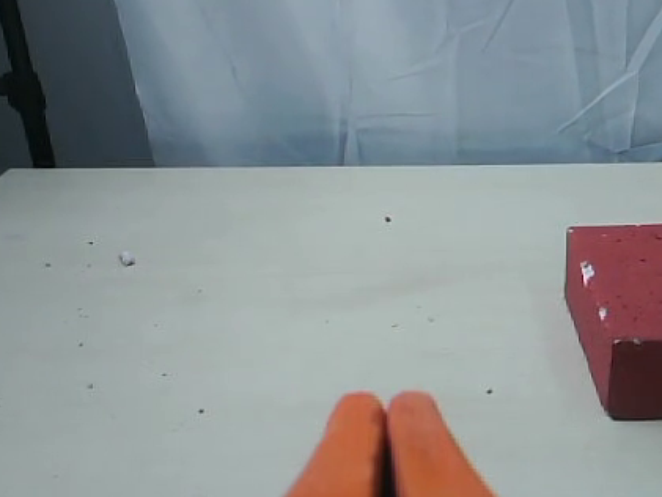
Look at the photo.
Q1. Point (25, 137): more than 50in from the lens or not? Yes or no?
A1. No.

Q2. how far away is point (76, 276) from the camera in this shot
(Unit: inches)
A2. It's roughly 22.4in from the lens.

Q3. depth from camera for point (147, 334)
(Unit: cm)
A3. 49.4cm or so.

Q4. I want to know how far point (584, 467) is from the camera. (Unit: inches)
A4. 14.3in or so.

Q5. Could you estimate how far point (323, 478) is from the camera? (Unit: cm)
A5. It's roughly 9.0cm from the lens.

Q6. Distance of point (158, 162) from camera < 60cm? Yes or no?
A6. No.

